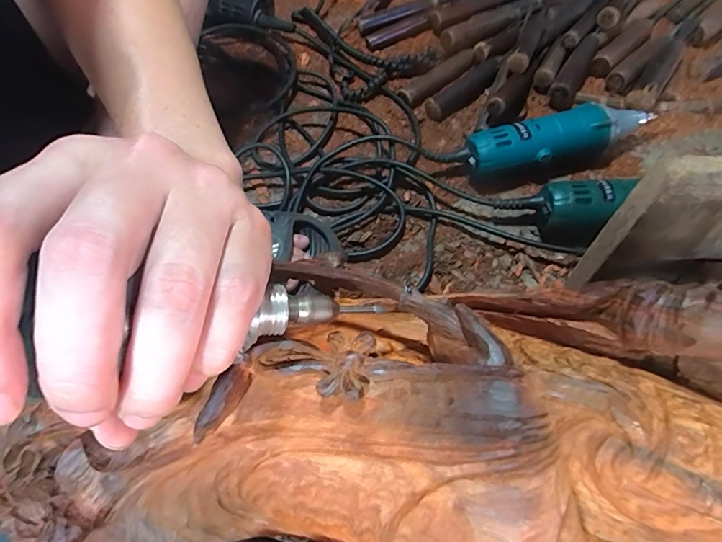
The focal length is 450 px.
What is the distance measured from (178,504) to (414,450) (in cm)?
11.0

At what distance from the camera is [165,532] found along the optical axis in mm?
186

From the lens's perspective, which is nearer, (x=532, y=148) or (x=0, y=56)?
(x=0, y=56)

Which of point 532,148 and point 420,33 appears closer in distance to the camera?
point 532,148

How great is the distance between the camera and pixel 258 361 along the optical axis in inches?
6.90

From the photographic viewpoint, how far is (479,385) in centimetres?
13.8

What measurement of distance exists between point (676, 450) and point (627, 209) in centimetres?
16.2

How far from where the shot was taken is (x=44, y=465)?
0.786ft

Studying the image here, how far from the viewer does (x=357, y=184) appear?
20.09 inches

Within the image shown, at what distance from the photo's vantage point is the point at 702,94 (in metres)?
0.539

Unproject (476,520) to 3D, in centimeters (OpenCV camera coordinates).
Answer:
(3.3, 7.2, 13.0)

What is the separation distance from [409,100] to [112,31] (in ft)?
1.257

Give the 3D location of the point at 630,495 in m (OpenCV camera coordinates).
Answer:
(0.081, 0.068, 0.137)

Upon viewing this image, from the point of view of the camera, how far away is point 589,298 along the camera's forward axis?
6.81 inches

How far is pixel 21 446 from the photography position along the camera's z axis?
0.231 metres

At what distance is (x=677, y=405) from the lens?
15.3 cm

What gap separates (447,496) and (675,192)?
0.642 ft

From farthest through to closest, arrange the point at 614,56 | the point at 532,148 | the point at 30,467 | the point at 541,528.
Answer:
the point at 614,56 → the point at 532,148 → the point at 30,467 → the point at 541,528

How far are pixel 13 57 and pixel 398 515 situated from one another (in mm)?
416

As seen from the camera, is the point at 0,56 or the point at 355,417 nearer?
the point at 355,417

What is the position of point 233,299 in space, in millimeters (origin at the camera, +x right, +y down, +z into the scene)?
(-37, 8, 127)

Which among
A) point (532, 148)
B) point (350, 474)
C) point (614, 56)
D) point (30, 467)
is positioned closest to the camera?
point (350, 474)

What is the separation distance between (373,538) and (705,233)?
23.7cm
